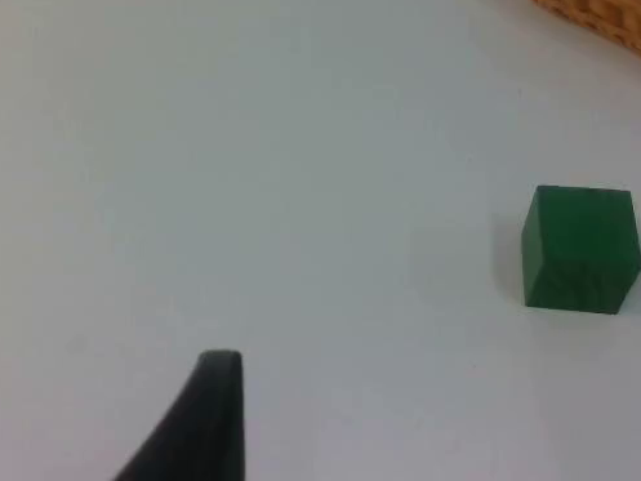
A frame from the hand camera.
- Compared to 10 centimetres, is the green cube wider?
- no
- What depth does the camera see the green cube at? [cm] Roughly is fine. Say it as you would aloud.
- forty-one centimetres
